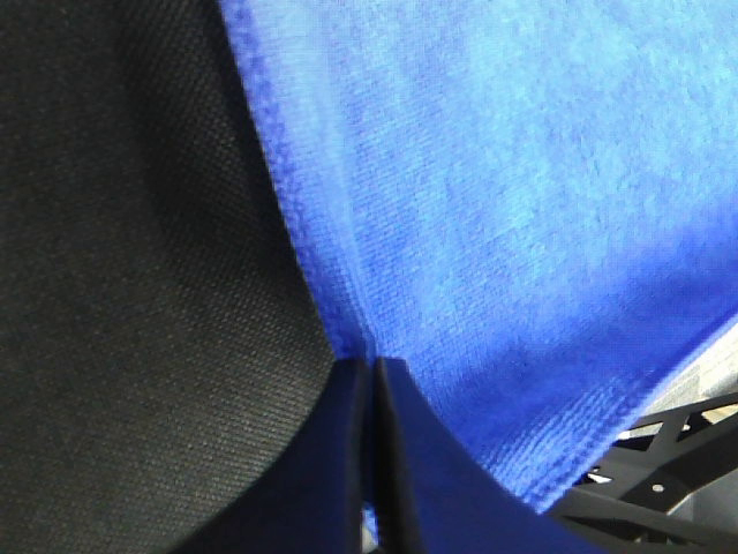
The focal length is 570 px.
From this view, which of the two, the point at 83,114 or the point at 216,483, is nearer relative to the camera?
the point at 83,114

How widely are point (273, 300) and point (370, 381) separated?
0.196 ft

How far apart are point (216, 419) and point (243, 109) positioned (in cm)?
8.4

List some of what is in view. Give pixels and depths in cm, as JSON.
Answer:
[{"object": "blue cloth", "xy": [519, 231], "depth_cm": 18.9}]

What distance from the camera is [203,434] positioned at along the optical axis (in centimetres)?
15.6

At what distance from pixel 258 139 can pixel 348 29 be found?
3.7 centimetres

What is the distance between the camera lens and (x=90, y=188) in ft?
0.42

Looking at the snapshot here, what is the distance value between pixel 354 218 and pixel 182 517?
3.73 inches

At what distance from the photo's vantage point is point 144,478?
0.15 m

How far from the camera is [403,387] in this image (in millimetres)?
102

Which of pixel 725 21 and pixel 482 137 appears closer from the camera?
pixel 482 137

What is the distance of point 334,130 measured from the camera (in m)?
0.15

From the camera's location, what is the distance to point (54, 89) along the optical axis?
12.1 cm

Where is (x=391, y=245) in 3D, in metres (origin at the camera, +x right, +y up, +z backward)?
(0.007, 0.002, -0.160)

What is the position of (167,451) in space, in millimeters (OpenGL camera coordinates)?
(-53, -53, -152)

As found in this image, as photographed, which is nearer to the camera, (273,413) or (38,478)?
(38,478)

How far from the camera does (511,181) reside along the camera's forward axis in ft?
0.61

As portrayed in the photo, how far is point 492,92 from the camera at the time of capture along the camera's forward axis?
178mm
